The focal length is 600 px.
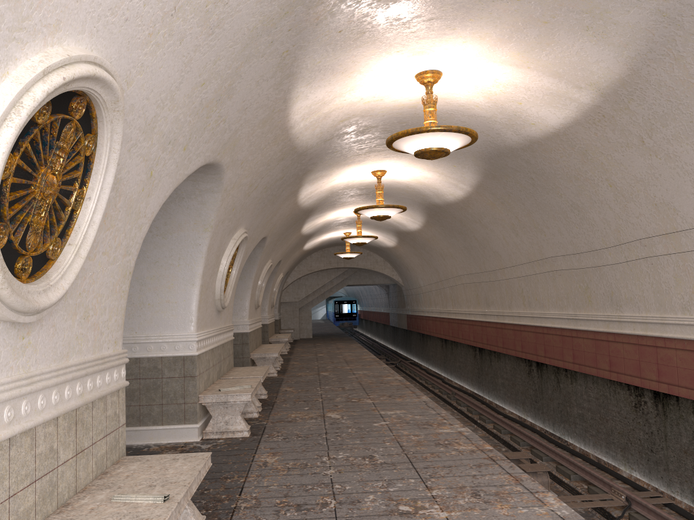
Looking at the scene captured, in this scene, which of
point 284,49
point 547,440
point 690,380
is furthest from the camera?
point 547,440

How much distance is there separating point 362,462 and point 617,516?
3.37 meters

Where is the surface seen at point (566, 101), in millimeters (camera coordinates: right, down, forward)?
(2407, -1732, 6578)

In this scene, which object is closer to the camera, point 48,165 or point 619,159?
point 48,165

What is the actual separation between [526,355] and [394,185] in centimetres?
439

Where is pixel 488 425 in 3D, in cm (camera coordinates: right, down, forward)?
(283, 332, 1205)

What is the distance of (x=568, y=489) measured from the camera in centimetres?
816

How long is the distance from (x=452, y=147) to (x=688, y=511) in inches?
197

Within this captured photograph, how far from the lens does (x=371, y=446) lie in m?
6.31

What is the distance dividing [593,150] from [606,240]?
1588mm

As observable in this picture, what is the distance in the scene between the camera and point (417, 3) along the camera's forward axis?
4967mm

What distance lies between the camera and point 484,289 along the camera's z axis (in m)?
14.5

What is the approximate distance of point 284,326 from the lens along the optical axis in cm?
2701

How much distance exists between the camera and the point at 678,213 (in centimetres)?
651

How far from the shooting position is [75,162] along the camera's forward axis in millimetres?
2897

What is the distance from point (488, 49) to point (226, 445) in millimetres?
4994

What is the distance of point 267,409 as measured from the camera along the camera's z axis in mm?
8828

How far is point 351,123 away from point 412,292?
55.5ft

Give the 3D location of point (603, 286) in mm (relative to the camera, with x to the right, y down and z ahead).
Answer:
(3683, 384, 8630)

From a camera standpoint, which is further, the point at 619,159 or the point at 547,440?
the point at 547,440

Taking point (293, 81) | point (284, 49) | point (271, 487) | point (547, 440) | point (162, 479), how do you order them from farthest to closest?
point (547, 440), point (293, 81), point (271, 487), point (284, 49), point (162, 479)

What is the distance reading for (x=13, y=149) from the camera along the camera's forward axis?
9.89ft

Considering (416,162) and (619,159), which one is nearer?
(619,159)
